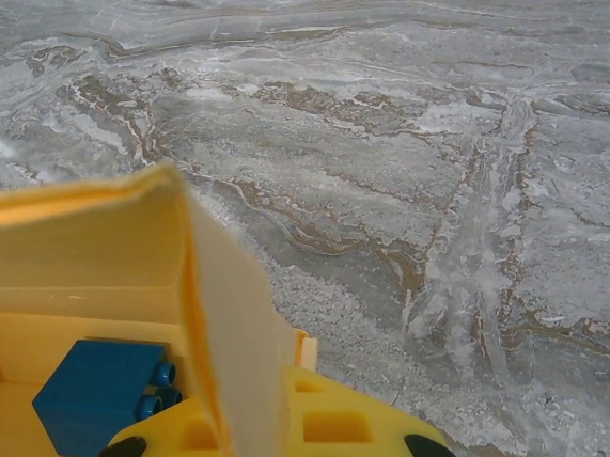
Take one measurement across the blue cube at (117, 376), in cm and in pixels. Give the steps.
Actual size ≈ 4.9 cm
Endpoints: (46, 428), (159, 346)
Size in the image = √((159 − 46)² + (428 − 346)²) = 140 px
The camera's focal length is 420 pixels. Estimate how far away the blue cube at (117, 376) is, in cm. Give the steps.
Distance = focal length × actual size ÷ size in the image = 420 × 4.9 ÷ 140 = 14.7 cm
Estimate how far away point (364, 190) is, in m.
0.244
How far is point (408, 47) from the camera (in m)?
0.326
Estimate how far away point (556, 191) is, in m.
0.229
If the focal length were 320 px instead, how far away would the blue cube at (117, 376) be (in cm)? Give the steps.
Distance = focal length × actual size ÷ size in the image = 320 × 4.9 ÷ 140 = 11.2 cm
